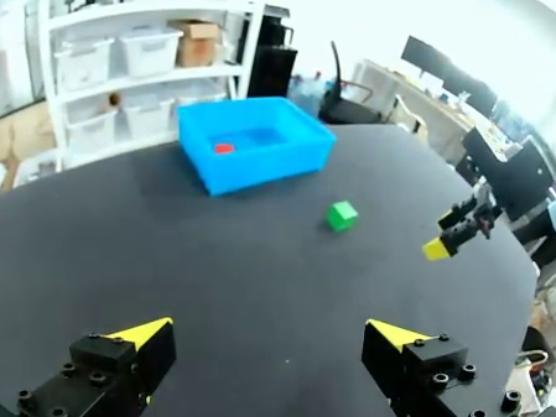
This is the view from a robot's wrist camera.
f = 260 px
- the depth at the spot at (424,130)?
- 56.2 inches
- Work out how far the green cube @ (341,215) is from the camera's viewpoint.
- 14.4 inches
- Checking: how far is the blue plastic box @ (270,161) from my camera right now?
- 15.3 inches
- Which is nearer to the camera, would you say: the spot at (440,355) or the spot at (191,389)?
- the spot at (440,355)
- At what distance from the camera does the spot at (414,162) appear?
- 25.2 inches
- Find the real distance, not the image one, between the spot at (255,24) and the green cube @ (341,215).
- 53.3 inches
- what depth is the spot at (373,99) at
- 106.2 inches
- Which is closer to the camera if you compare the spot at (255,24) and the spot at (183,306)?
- the spot at (183,306)
